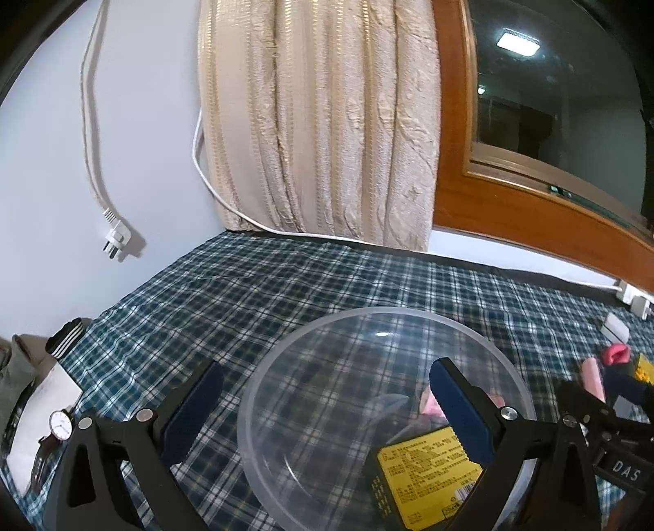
The surface at (269, 220) or the surface at (413, 227): which one is farther away from the camera?
the surface at (269, 220)
Who's closer to the camera, the surface at (485, 293) or the surface at (430, 241)?
the surface at (485, 293)
State how much farther from the camera the surface at (386, 143) is than the surface at (277, 335).
7.9cm
